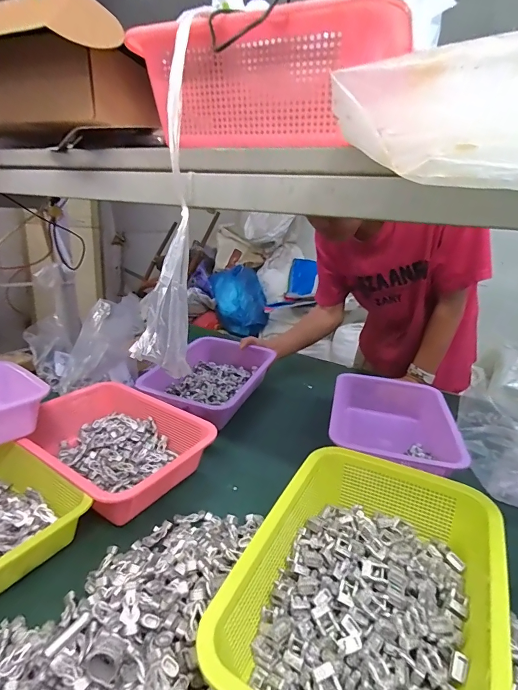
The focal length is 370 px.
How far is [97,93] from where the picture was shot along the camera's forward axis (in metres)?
0.422

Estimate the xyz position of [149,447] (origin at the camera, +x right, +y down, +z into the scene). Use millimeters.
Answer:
(-188, 176, 641)

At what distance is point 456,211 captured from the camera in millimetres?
259

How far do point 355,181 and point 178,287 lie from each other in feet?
0.545

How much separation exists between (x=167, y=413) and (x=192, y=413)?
0.158 ft

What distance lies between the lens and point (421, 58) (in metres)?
0.204

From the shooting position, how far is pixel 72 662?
1.064 ft

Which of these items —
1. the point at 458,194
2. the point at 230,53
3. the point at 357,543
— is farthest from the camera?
the point at 357,543

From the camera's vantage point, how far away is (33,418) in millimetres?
553

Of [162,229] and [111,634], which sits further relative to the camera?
[162,229]

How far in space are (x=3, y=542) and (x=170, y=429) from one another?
293 millimetres

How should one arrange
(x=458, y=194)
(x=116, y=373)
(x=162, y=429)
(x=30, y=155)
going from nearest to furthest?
1. (x=458, y=194)
2. (x=30, y=155)
3. (x=162, y=429)
4. (x=116, y=373)

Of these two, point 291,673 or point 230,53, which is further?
point 230,53

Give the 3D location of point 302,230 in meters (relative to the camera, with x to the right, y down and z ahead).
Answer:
(0.223, -0.595, 1.932)

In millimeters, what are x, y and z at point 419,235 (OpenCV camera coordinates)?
(342, -233, 793)

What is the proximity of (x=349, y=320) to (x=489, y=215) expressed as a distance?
148.8 centimetres

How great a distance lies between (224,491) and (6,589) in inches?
12.60

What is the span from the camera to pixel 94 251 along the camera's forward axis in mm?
2281

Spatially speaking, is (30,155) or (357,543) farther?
(30,155)

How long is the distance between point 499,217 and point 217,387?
24.89 inches

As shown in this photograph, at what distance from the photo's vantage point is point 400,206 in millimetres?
276

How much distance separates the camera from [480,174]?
0.647 feet

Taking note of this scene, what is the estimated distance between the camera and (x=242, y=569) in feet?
1.016
